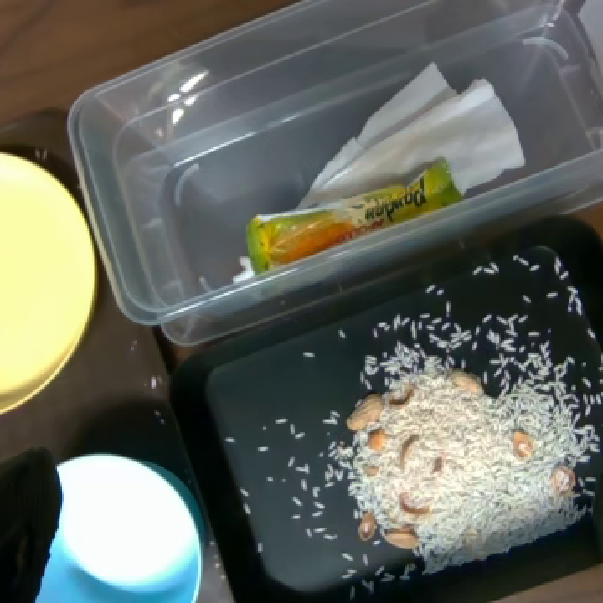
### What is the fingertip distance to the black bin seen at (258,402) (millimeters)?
264 millimeters.

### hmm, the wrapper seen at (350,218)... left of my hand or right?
Right.

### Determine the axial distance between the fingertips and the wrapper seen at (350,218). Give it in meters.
0.250 meters.

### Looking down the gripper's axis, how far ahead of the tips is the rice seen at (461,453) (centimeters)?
19.5 centimeters.

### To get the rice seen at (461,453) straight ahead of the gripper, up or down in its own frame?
Down.

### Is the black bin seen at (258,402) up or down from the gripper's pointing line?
Down.

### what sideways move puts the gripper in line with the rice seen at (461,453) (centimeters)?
8.6 centimeters to the right.

